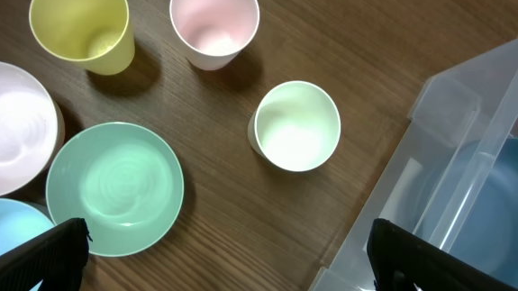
The yellow cup within 0.6 m of the fingers' ends? Return a boolean. True
What distance lies between the pale pink bowl @ (2, 121) and the tips of the gripper? In meters, please. 0.309 m.
